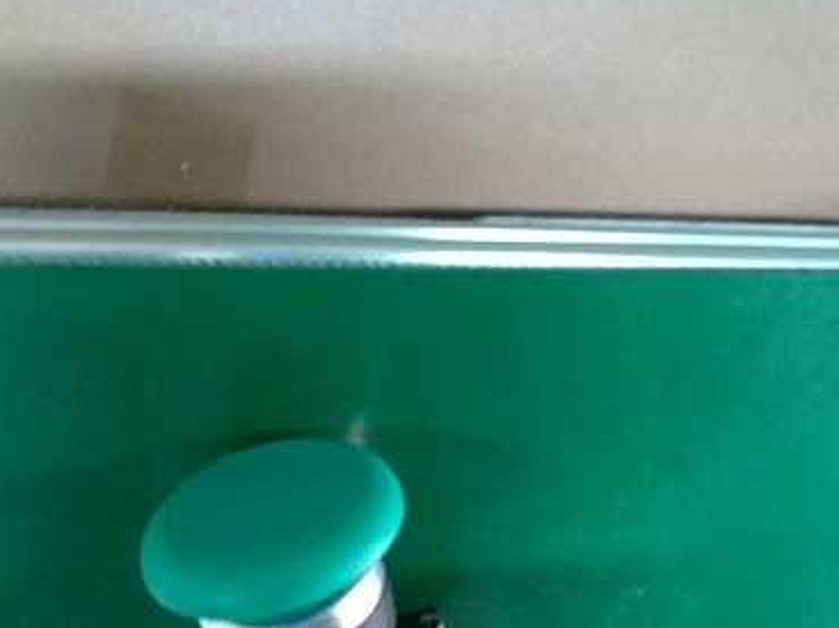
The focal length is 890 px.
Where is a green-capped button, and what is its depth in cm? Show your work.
Location: (270, 533)
Edges: (142, 565), (404, 500)
Span in the image = √((404 − 142)² + (565 − 500)²) = 270 px
Real span ≈ 3.9 cm
Distance from the camera = focal length × real span / span in the image = 890 × 3.9 / 270 = 12.9 cm
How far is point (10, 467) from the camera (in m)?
0.14
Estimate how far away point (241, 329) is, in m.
0.14
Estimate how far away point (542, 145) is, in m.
0.20
